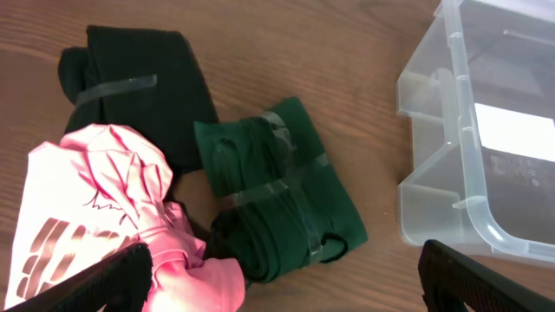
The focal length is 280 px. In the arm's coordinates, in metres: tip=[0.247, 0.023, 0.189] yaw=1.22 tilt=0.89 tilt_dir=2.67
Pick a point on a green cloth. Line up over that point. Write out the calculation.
Green cloth: at (261, 235)
Spot straight below the gripper: (249, 270)
Gap right in the picture ≈ 0.009 m
Gap up in the picture ≈ 0.029 m
Picture right, in the arm's axes = (cos(yaw), sin(yaw)) = (cos(1.22), sin(1.22)) = (0.344, 0.939)
Picture up, in the arm's axes = (-sin(yaw), cos(yaw)) = (-0.939, 0.344)
Move = gap right × picture right + gap up × picture up = 0.009 × (0.344, 0.939) + 0.029 × (-0.939, 0.344) = (-0.024, 0.018) m
New position = tip + move = (0.247, 0.023) + (-0.024, 0.018) = (0.223, 0.041) m
Distance to move = √((-0.024)² + 0.018²) = 0.030 m
Lined up to begin with (within 0.02 m)? 0.030 ≥ 0.02, so no
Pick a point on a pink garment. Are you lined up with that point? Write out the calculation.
Pink garment: at (93, 209)
Spot straight below the gripper: (249, 270)
Gap right in the picture ≈ -0.133 m
Gap up in the picture ≈ 0.045 m
Picture right, in the arm's axes = (cos(yaw), sin(yaw)) = (cos(1.22), sin(1.22)) = (0.344, 0.939)
Picture up, in the arm's axes = (-sin(yaw), cos(yaw)) = (-0.939, 0.344)
Move = gap right × picture right + gap up × picture up = -0.133 × (0.344, 0.939) + 0.045 × (-0.939, 0.344) = (-0.088, -0.109) m
New position = tip + move = (0.247, 0.023) + (-0.088, -0.109) = (0.159, -0.086) m
Distance to move = √((-0.088)² + (-0.109)²) = 0.140 m
Lined up (within 0.02 m)? 0.140 ≥ 0.02, so no
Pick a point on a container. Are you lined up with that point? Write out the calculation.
Container: at (490, 69)
Spot straight below the gripper: (249, 270)
Gap right in the picture ≈ 0.309 m
Gap up in the picture ≈ 0.255 m
Picture right, in the arm's axes = (cos(yaw), sin(yaw)) = (cos(1.22), sin(1.22)) = (0.344, 0.939)
Picture up, in the arm's axes = (-sin(yaw), cos(yaw)) = (-0.939, 0.344)
Move = gap right × picture right + gap up × picture up = 0.309 × (0.344, 0.939) + 0.255 × (-0.939, 0.344) = (-0.133, 0.378) m
New position = tip + move = (0.247, 0.023) + (-0.133, 0.378) = (0.114, 0.401) m
Distance to move = √((-0.133)² + 0.378²) = 0.401 m
Lined up (within 0.02 m)? 0.401 ≥ 0.02, so no
